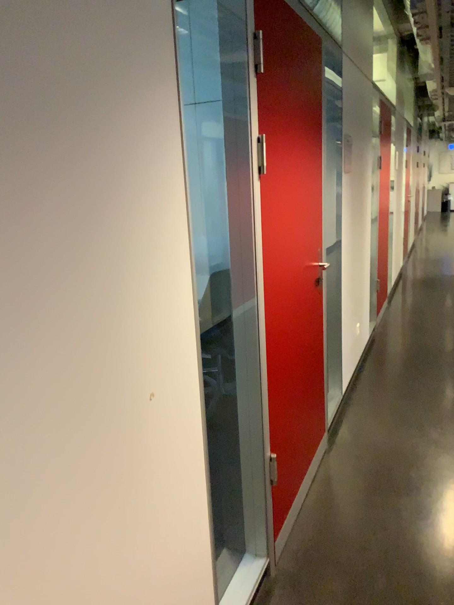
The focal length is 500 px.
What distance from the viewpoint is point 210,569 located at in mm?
1473

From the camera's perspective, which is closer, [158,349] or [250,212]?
[158,349]

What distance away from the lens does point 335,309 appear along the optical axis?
125 inches

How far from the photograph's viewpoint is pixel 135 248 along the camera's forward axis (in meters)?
1.00

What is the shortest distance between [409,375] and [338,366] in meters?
0.75

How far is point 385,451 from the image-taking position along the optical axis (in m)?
2.71

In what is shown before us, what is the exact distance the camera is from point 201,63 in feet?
5.16

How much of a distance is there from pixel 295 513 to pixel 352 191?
206 centimetres

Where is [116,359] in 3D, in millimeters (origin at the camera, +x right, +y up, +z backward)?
(-210, -121, -954)

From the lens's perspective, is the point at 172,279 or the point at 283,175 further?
the point at 283,175

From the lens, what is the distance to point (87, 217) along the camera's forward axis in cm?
85

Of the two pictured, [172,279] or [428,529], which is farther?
[428,529]

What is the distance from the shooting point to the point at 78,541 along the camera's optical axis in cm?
87

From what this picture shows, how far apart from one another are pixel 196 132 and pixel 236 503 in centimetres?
150

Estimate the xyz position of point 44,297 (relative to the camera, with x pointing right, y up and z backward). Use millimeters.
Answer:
(-276, -3, -765)

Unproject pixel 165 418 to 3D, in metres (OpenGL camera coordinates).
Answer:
(-0.14, -0.28, -1.14)

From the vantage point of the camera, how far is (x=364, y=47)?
363 cm

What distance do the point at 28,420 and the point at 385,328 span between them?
14.6 ft

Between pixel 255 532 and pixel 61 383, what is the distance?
4.64ft

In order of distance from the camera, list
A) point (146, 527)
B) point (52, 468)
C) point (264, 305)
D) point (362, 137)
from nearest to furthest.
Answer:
point (52, 468) < point (146, 527) < point (264, 305) < point (362, 137)

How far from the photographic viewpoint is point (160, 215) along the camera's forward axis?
108 centimetres

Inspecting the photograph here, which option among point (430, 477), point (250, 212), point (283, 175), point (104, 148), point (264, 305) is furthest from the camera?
point (430, 477)

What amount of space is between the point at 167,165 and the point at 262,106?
72cm
